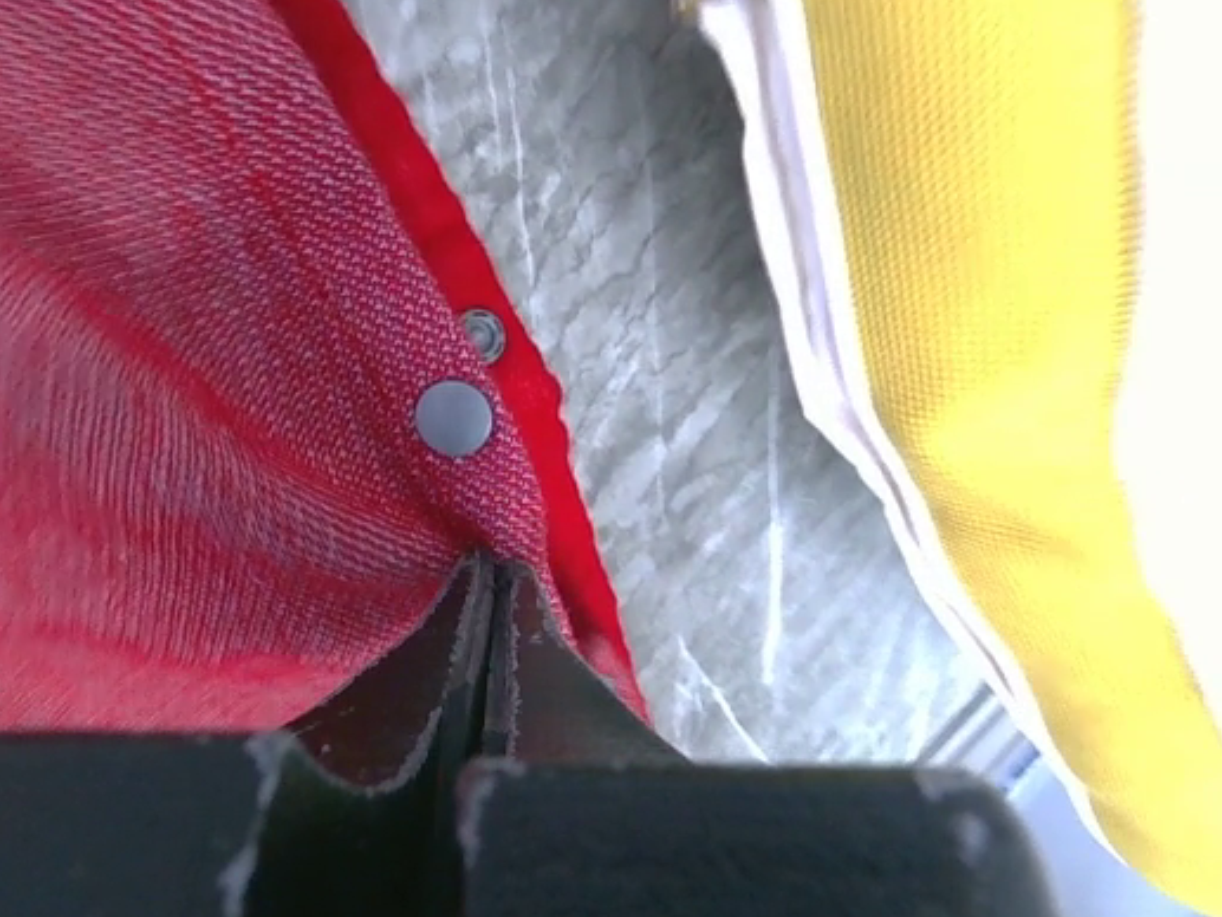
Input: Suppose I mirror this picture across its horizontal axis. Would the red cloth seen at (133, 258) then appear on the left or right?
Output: Left.
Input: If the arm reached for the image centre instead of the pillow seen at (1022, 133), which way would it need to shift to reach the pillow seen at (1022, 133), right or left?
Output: Right.
